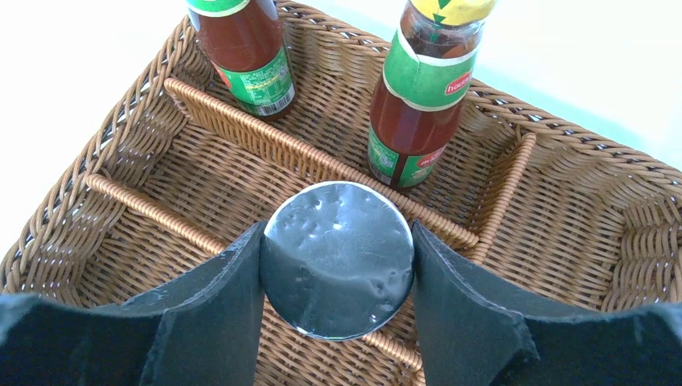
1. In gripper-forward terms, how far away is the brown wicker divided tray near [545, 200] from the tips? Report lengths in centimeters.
Roughly 8.9 centimeters.
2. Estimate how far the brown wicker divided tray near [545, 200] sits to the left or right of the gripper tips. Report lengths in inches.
Looks like 6.5 inches right.
